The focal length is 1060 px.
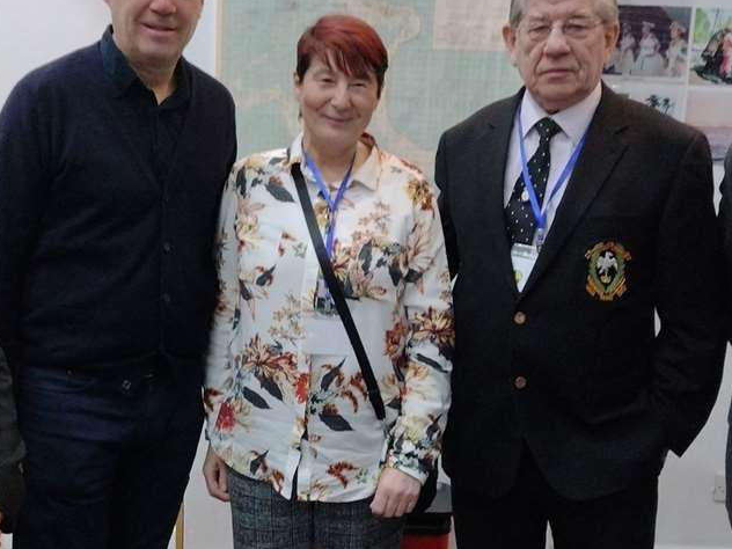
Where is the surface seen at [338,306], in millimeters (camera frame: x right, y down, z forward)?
(-50, 58, 1864)

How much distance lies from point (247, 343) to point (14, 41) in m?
1.92

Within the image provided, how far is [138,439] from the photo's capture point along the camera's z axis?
1838 millimetres

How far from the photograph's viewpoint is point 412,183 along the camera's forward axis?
6.39 ft

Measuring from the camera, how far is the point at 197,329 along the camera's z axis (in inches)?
75.4

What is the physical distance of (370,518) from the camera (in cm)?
198

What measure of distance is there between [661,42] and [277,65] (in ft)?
4.19

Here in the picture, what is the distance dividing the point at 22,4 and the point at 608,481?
244cm

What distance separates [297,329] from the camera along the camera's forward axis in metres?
1.87

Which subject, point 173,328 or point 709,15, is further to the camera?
point 709,15

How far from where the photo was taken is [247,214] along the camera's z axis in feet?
6.25

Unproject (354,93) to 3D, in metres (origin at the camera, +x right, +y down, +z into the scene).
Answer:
(-0.02, -0.31, 1.86)

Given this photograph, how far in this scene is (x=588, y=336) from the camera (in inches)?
74.5

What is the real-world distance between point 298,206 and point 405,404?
41cm

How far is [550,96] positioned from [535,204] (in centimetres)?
19

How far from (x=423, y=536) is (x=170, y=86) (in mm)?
1474

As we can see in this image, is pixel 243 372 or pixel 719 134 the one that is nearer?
pixel 243 372

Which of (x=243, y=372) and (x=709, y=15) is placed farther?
(x=709, y=15)

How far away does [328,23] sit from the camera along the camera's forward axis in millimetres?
1890

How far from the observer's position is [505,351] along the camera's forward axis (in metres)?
1.92

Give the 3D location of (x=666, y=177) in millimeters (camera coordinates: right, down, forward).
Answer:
(518, -165, 1898)
